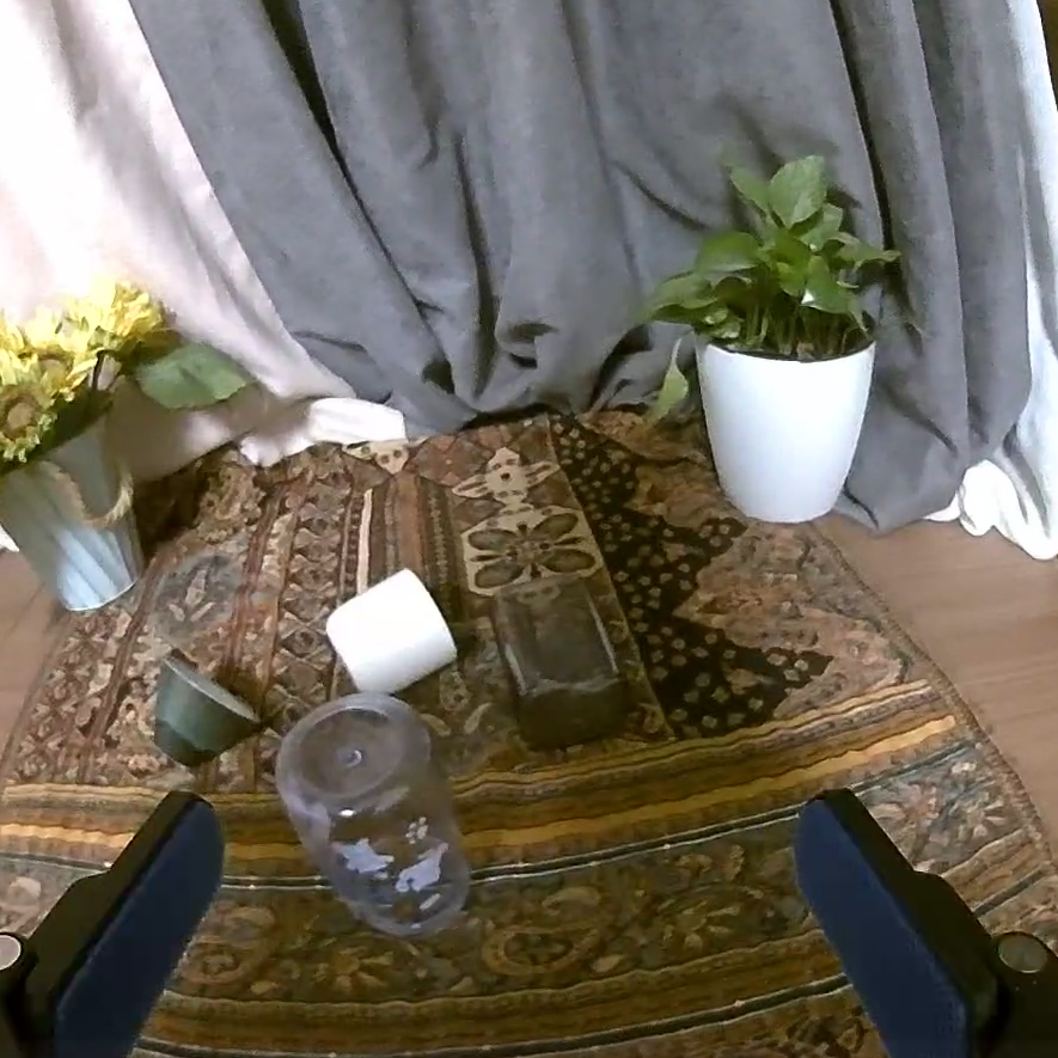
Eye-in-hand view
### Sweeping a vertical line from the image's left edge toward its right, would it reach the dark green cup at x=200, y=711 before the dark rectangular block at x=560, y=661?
yes

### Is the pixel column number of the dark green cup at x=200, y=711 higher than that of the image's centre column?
no

